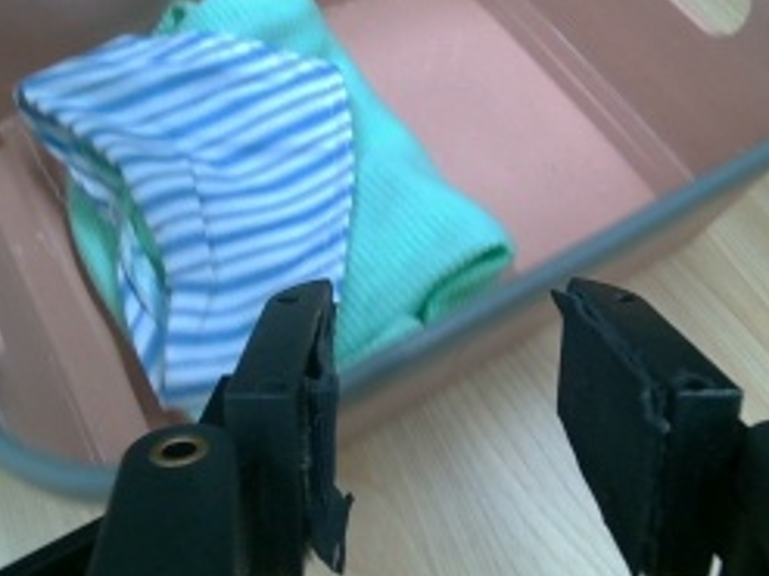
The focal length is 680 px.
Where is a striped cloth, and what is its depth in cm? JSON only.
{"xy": [191, 122], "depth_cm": 22.4}
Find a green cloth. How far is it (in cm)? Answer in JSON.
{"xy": [431, 250], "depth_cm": 21.3}
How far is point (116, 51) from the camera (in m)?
0.231
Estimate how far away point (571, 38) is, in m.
0.307
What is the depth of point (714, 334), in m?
0.254
